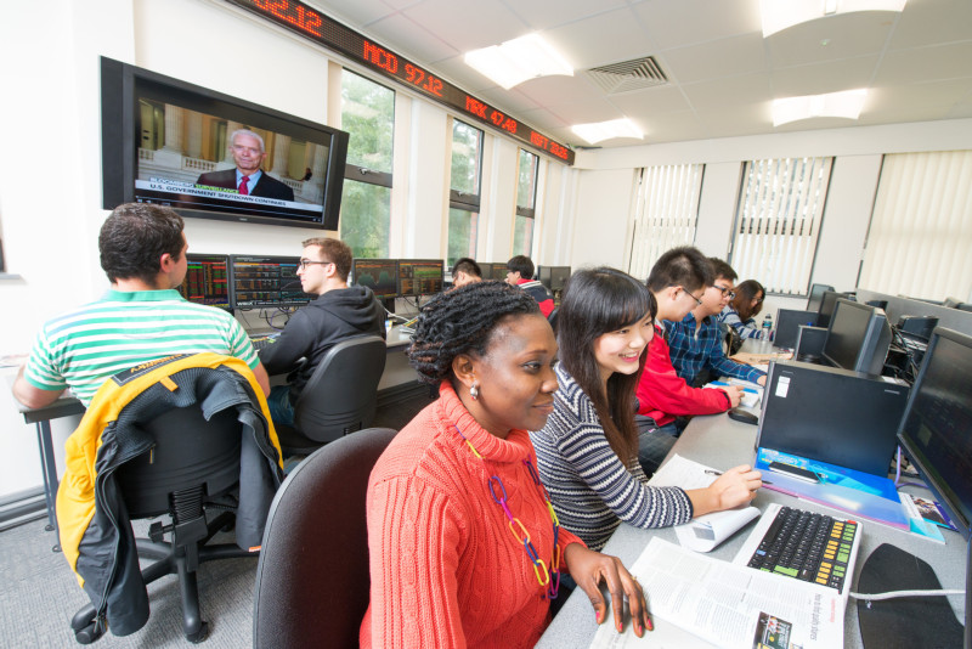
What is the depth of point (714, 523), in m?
0.90
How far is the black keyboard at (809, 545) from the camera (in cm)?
83.8
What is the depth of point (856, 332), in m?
1.65
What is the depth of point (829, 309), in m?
2.93
